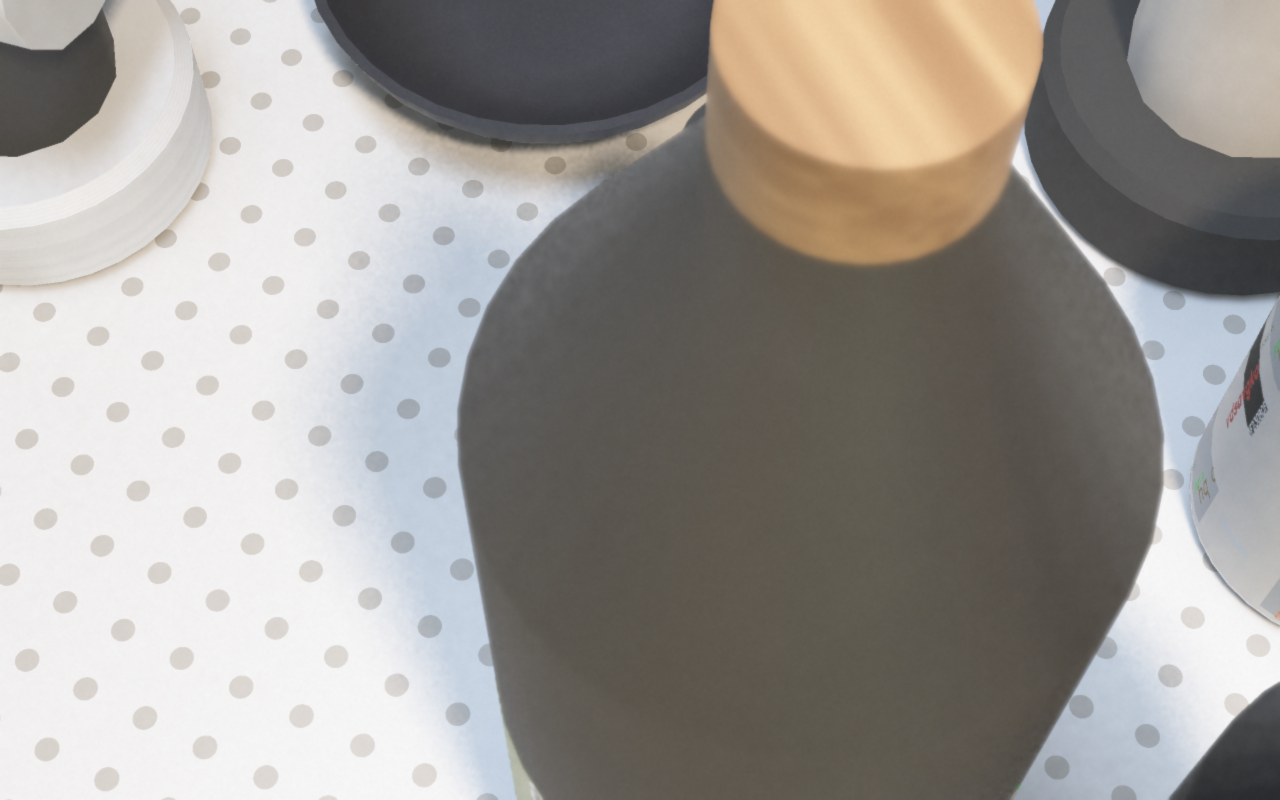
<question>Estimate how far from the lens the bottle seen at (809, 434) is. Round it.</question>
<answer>0.21 m</answer>
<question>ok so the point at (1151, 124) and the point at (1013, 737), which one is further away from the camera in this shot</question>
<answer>The point at (1151, 124)</answer>
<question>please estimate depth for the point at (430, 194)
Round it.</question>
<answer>0.55 m</answer>
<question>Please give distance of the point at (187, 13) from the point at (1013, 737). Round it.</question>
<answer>0.40 m</answer>
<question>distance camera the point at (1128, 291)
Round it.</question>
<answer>0.53 m</answer>
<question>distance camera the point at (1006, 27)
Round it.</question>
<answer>0.18 m</answer>
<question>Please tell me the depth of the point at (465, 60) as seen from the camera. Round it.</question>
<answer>0.56 m</answer>
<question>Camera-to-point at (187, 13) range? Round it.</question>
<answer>0.57 m</answer>
